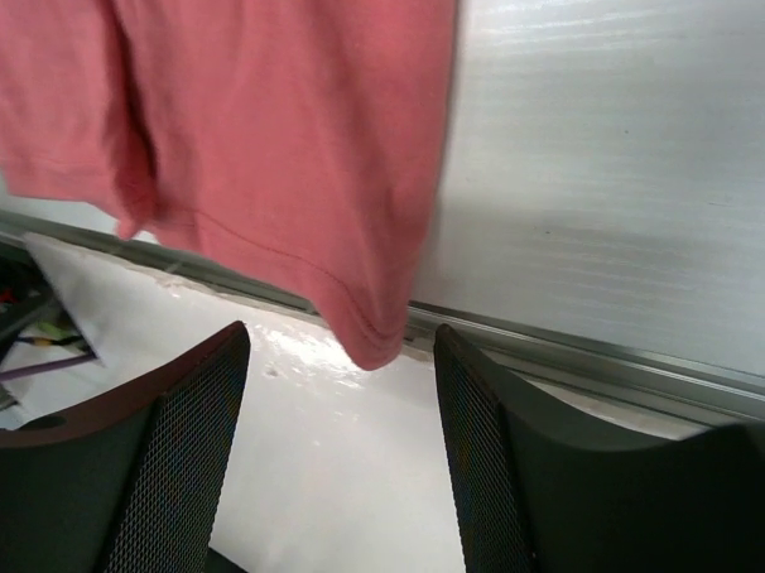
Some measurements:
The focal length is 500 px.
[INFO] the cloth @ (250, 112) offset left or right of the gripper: 3 cm left
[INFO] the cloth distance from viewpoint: 16 cm
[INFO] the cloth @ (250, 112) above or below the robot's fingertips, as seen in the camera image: above
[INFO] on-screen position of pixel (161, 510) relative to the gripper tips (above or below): below
